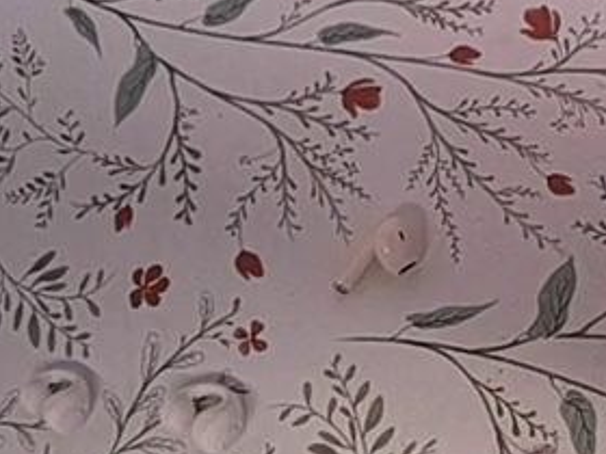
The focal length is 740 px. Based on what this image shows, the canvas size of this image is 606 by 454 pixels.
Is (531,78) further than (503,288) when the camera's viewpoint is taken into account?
Yes

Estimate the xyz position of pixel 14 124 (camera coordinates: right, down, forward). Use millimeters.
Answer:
(-131, -46, 314)

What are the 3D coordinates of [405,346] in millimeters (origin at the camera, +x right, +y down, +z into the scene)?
(33, 39, 235)

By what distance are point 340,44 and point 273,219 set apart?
7.5 centimetres

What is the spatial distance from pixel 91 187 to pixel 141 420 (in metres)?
0.098

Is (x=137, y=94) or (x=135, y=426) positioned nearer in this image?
(x=135, y=426)

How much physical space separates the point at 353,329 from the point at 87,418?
0.329 feet

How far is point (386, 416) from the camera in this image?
22.8 cm

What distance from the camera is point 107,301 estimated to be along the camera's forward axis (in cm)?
26.9

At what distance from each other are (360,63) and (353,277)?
0.085 metres

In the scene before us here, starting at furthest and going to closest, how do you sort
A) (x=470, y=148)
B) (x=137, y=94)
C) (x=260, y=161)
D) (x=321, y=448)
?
(x=137, y=94) > (x=260, y=161) > (x=470, y=148) > (x=321, y=448)

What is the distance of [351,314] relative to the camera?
0.244 meters

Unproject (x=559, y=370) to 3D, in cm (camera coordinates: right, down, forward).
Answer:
(8.0, 4.5, 21.9)

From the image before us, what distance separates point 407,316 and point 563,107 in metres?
0.091

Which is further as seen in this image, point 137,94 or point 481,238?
point 137,94

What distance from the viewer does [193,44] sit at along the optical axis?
301 mm

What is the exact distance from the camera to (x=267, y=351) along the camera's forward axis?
0.808 feet

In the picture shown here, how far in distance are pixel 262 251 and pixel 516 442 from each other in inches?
4.26

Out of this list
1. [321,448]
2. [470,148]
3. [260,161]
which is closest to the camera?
[321,448]

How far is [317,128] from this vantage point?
271 mm

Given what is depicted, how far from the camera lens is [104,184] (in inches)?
11.35

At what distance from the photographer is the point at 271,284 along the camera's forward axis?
254 millimetres

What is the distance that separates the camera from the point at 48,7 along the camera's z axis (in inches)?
13.21
